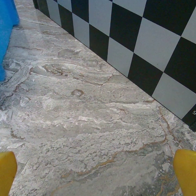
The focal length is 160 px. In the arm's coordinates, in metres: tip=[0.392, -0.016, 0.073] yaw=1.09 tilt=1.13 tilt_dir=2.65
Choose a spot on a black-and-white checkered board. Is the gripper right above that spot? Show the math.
Black-and-white checkered board: pixel (146, 41)
Spot straight below the gripper: (94, 180)
Gap right in the image: about 0.051 m
Gap up in the image: about 0.109 m
Image right, in the arm's axes = (cos(yaw), sin(yaw)) = (cos(1.09), sin(1.09)) = (0.462, 0.887)
Image up, in the arm's axes = (-sin(yaw), cos(yaw)) = (-0.887, 0.462)
Move = gap right * image right + gap up * image up = 0.051 * (0.462, 0.887) + 0.109 * (-0.887, 0.462) = (-0.073, 0.096) m
Target = tip + move = (0.392, -0.016) + (-0.073, 0.096) = (0.319, 0.080) m
Distance to move = sqrt((-0.073)^2 + 0.096^2) = 0.121 m
Lined up (within 0.02 m)? 0.121 >= 0.02, so no
